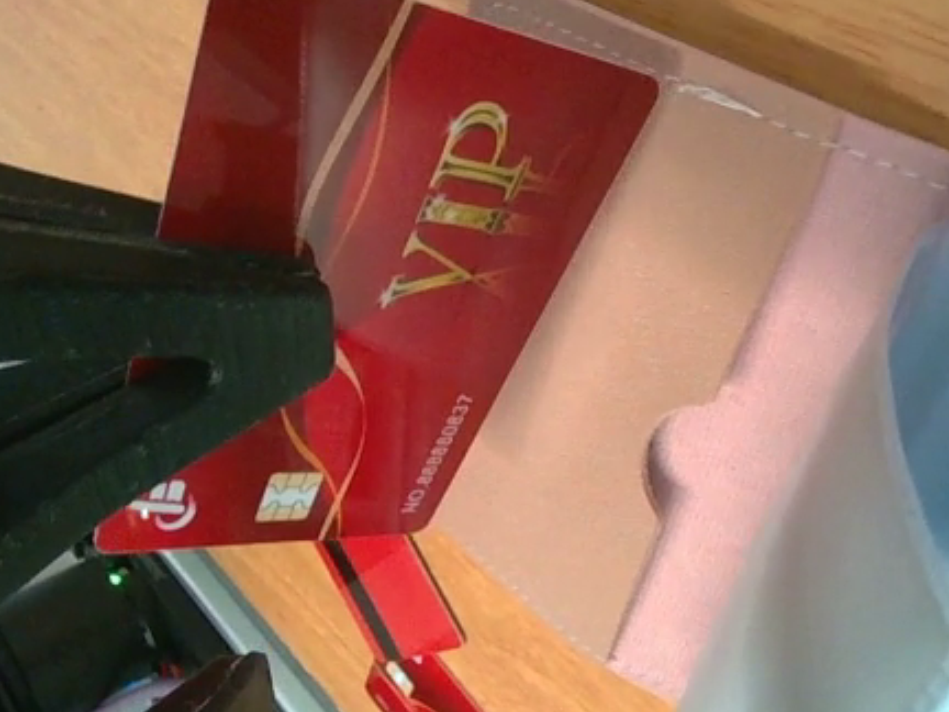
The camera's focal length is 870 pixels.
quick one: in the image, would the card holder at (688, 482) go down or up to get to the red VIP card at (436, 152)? Up
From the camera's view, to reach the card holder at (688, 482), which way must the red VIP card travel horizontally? Right
